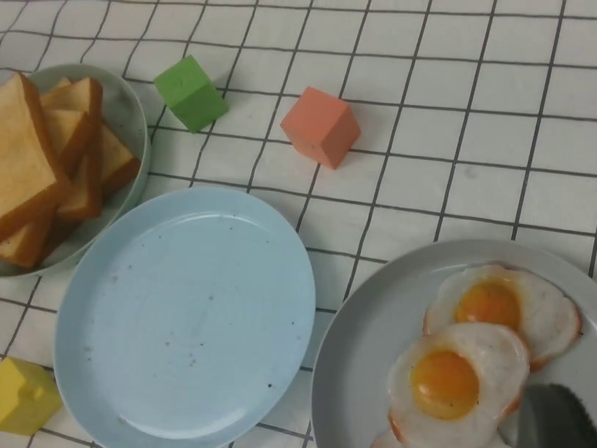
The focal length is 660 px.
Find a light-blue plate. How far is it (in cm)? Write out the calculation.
Position in the image: (185, 316)
Endpoints: (77, 421), (291, 228)
Size in pixels = √((291 - 77)² + (421 - 228)²) = 288 px
Actual size ≈ 18.7 cm
Depth = focal length · actual size / size in pixels = 660 · 18.7 / 288 = 42.9 cm
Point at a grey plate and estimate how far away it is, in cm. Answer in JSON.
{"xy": [373, 329], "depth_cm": 41.5}
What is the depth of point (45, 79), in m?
0.552
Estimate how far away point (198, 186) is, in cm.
49.8
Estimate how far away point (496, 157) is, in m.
0.442
